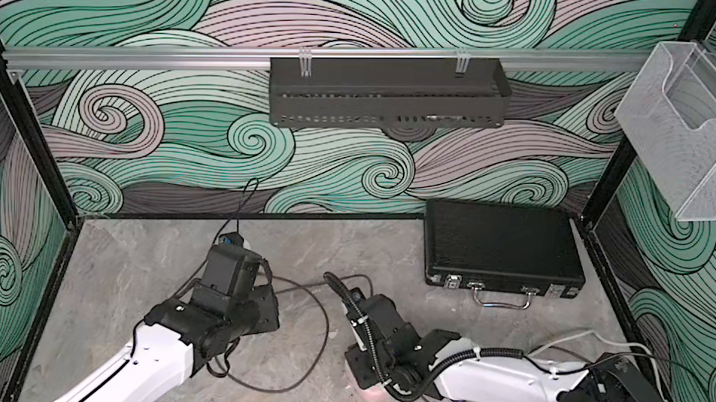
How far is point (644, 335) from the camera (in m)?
1.089
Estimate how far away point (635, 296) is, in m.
1.122
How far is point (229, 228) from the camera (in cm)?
122.1
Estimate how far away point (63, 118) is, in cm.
108.7
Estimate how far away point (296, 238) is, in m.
1.217
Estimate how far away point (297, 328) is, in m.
1.045
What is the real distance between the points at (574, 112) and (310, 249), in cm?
59.6
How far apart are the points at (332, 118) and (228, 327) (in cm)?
56.9
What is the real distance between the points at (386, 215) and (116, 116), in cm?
60.9
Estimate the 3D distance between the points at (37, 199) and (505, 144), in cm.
98.4
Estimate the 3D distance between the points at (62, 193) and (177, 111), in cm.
34.9
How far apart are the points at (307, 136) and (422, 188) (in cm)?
29.7
